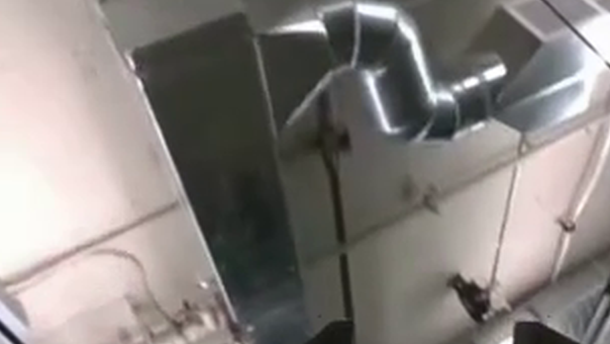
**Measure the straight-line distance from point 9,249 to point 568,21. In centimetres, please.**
Estimated: 202.3 cm.

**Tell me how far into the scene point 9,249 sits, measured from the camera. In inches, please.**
The camera is 84.7 in from point 9,249.

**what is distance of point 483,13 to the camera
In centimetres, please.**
I'd say 243.0 cm.

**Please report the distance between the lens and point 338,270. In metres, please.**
I'd say 3.279 m.

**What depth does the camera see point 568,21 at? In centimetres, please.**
Looks like 231.1 cm.

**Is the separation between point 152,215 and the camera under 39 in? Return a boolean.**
false

